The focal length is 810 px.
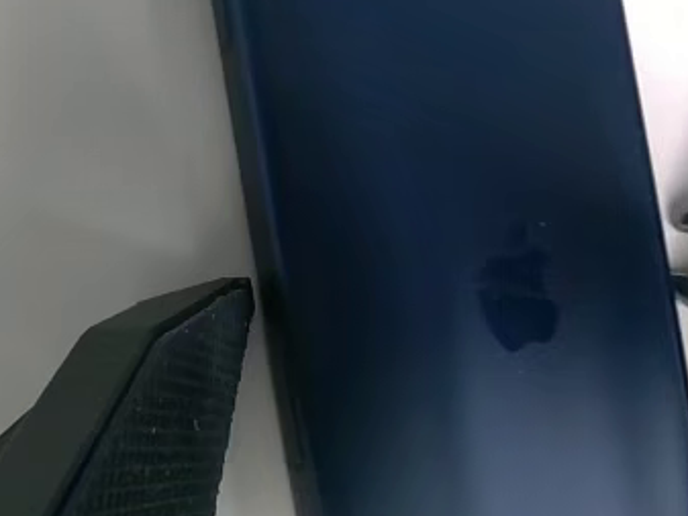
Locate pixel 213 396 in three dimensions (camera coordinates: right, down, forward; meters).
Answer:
(-0.013, 0.015, 0.087)

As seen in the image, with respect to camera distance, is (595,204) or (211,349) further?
(595,204)

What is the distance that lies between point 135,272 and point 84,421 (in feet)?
0.11

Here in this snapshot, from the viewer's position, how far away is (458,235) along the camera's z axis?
0.10 metres

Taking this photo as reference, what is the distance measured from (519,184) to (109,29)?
0.06 m

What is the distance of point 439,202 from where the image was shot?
0.10 meters

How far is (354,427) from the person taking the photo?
95mm

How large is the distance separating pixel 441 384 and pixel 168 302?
0.04m

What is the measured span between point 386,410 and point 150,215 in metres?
0.04

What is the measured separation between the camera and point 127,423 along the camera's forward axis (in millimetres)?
69

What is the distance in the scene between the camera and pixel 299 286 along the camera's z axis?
0.09m

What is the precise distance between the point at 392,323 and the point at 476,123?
29mm

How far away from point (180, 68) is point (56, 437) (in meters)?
0.05

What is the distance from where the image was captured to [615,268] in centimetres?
12.2

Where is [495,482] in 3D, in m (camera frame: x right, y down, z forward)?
(0.020, 0.029, 0.104)

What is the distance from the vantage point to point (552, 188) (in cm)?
11.4

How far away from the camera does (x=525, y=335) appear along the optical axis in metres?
0.11

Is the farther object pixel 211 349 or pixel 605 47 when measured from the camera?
pixel 605 47

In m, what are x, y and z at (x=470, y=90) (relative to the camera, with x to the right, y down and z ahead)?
(0.017, -0.022, 0.104)

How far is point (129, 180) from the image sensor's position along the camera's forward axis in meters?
0.10
